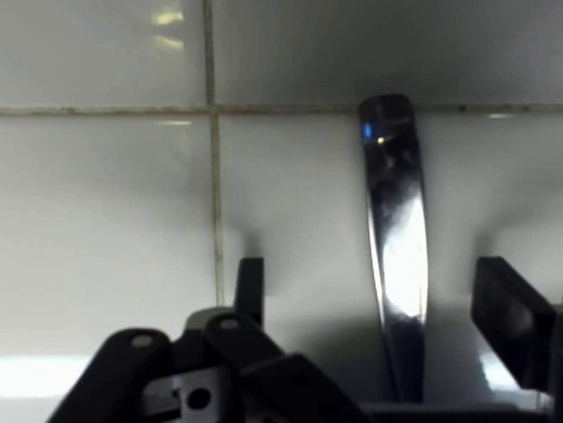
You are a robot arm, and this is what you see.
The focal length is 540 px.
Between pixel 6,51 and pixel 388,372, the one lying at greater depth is pixel 388,372.
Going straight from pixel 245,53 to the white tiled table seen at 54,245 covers 82mm.
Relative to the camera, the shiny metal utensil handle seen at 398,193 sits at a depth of 159mm.
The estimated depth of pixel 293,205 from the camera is 163mm.
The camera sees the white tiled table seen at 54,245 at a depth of 165mm.
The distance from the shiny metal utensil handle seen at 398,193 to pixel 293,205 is 31mm.
